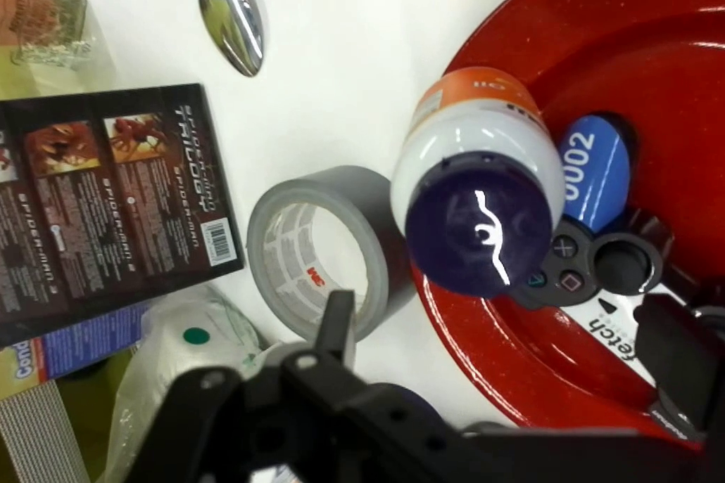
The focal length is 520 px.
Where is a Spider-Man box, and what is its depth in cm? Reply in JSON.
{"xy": [93, 226], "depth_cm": 33.0}
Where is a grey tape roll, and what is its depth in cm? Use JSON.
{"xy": [347, 190], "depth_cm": 28.6}
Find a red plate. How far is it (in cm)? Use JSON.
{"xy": [722, 72], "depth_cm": 21.4}
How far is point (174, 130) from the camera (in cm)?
35.5
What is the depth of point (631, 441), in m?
0.094
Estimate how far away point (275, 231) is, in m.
0.317
